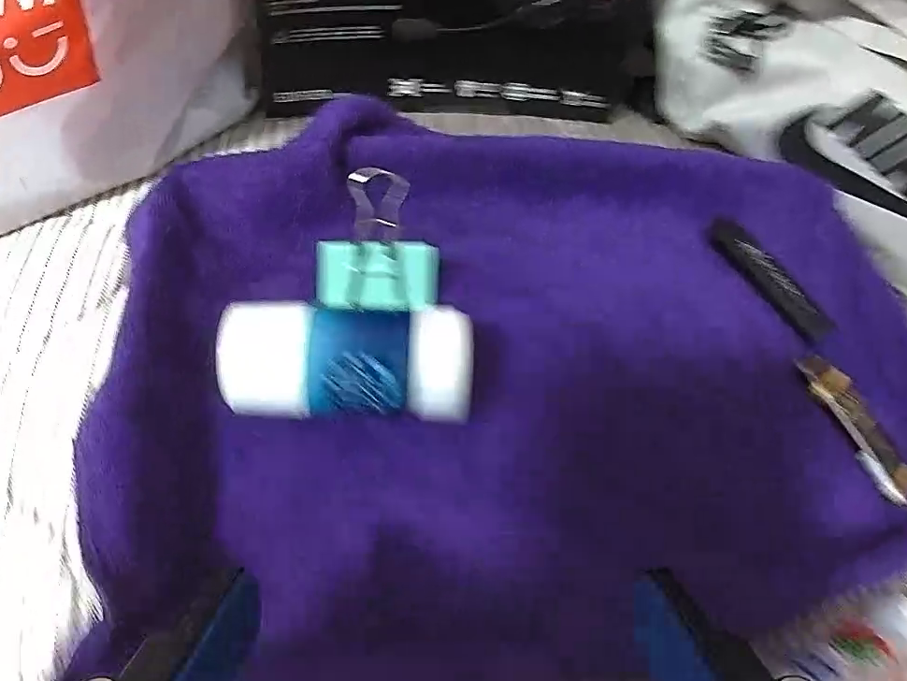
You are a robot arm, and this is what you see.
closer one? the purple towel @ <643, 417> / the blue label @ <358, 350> the blue label
